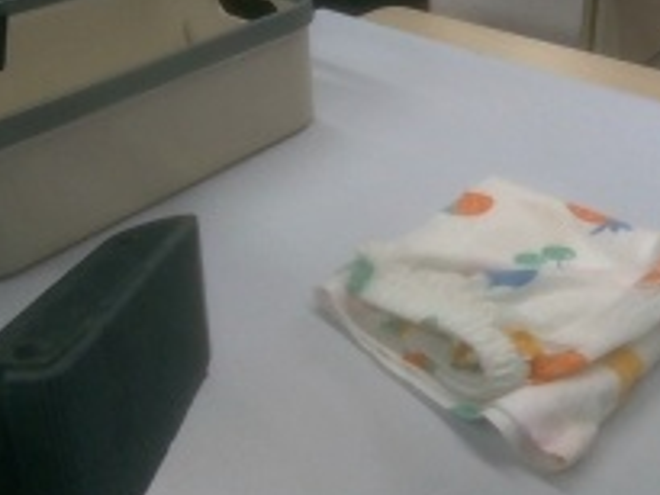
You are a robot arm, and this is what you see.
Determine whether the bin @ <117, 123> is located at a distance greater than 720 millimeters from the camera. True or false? False.
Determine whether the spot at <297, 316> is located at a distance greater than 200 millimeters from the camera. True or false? True.
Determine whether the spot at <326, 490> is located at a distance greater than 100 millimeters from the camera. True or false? True.
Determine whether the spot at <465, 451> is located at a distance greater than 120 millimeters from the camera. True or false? True.
